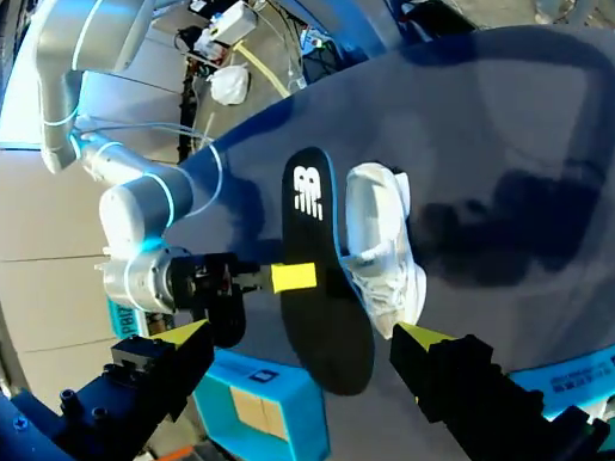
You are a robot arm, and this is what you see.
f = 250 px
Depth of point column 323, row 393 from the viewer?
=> It's 50.4 centimeters away.
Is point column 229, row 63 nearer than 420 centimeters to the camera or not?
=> Yep.
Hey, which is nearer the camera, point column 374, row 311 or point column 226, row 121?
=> Point column 374, row 311.
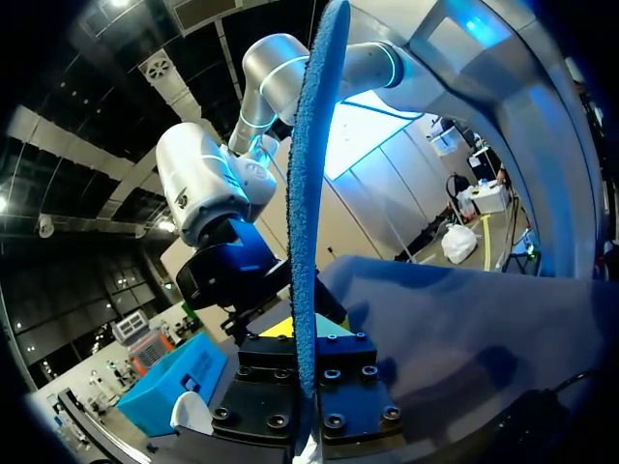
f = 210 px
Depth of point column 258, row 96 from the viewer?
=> It's 32.0 centimeters away.
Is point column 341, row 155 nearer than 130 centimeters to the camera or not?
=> Nope.
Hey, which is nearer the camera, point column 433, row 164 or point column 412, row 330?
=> Point column 412, row 330.
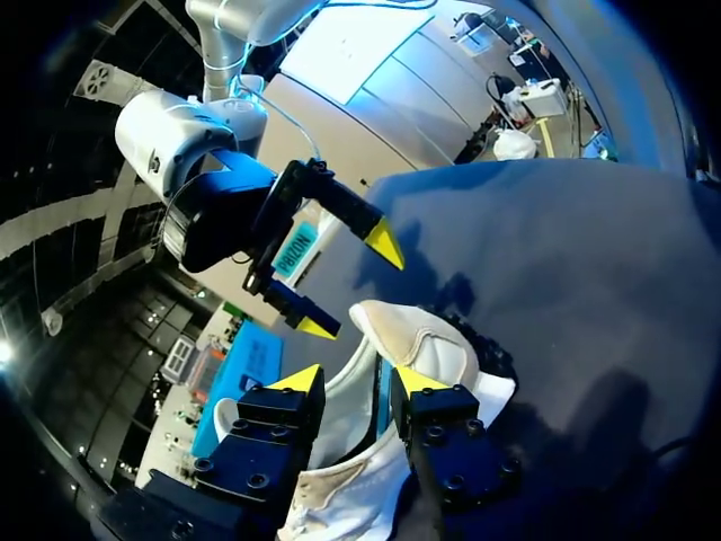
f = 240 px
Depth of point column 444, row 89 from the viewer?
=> It's 170.0 centimeters away.
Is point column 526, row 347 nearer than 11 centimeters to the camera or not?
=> Nope.
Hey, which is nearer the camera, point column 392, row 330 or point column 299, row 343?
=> Point column 392, row 330.
